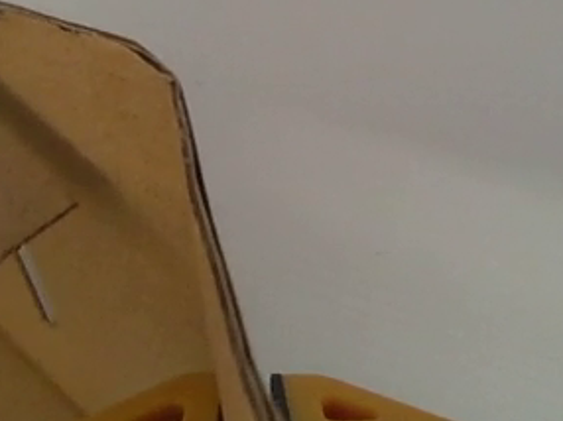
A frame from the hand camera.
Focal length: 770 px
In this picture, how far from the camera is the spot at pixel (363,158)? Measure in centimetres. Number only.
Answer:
33.0
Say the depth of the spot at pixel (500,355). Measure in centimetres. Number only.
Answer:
29.2
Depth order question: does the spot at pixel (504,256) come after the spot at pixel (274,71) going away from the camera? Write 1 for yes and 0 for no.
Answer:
0
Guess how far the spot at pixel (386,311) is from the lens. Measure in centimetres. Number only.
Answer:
30.7
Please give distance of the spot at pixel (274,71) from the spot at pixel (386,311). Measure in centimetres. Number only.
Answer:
12.2
